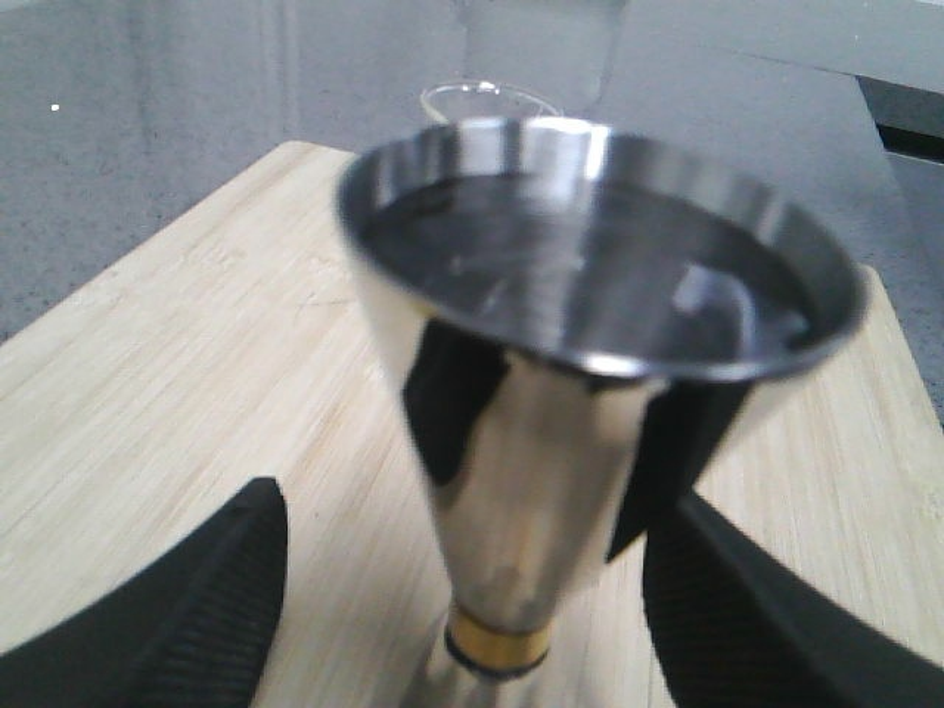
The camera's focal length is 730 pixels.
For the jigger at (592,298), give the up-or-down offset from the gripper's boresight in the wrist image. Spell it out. five centimetres up
